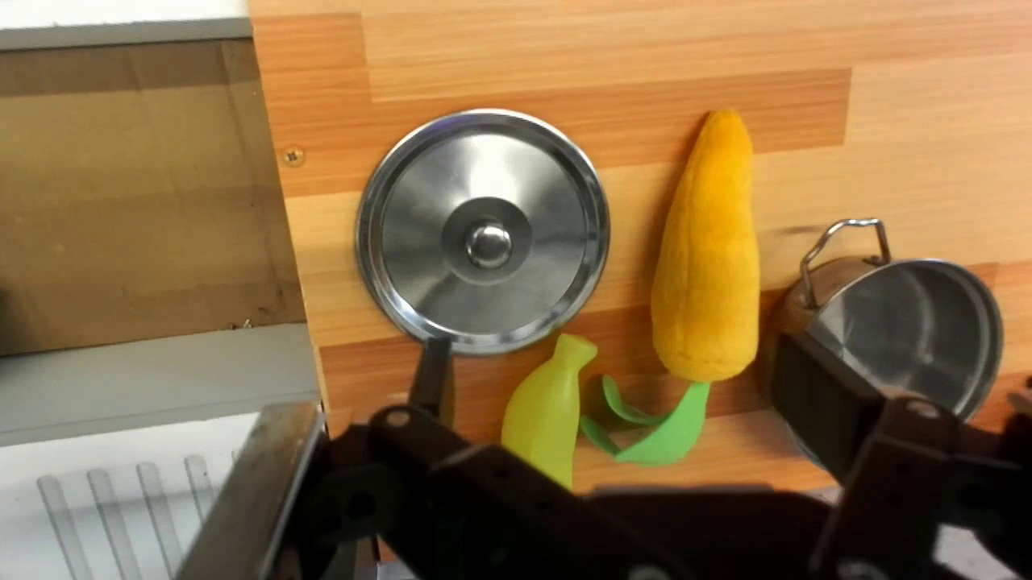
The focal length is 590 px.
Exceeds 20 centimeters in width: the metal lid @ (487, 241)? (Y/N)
N
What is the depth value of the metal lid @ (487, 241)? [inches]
9 inches
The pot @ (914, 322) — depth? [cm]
24 centimeters
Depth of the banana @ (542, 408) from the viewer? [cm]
24 centimeters
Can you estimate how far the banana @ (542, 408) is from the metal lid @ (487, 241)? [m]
0.07 meters
